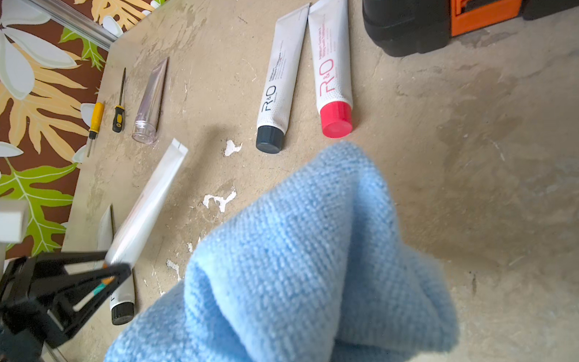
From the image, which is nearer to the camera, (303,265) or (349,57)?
(303,265)

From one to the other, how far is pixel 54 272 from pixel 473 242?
0.397 meters

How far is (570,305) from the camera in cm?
14.1

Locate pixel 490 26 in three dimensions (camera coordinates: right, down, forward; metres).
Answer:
(0.151, -0.108, 0.189)

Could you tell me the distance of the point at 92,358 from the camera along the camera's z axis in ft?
1.372

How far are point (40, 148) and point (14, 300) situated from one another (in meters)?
0.583

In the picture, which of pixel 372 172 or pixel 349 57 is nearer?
pixel 372 172

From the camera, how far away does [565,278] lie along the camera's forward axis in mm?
144

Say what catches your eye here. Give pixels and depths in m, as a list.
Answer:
- bunched blue cloth (296,269): 0.066 m

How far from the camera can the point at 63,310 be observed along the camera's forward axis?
23.8 cm

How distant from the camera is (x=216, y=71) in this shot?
37.5cm

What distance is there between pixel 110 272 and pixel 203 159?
16.6 centimetres

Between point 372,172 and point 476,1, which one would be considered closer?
point 372,172

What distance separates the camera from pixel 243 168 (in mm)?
303

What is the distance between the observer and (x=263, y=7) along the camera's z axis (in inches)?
13.45

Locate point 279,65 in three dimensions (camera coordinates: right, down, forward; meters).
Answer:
(-0.011, -0.118, 0.273)

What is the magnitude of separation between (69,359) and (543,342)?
0.701 meters

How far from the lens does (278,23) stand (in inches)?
12.36
